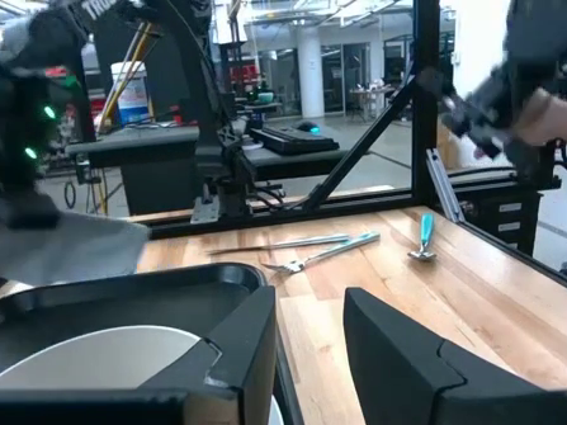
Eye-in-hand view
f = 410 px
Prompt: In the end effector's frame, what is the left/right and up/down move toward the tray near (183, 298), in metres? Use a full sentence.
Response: The alignment correction needed for the tray near (183, 298) in the tool frame is 0.123 metres left and 0.197 metres down.

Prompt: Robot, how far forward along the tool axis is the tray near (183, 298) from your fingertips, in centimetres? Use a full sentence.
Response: The approach-axis offset between the TCP and the tray near (183, 298) is 35.8 centimetres.

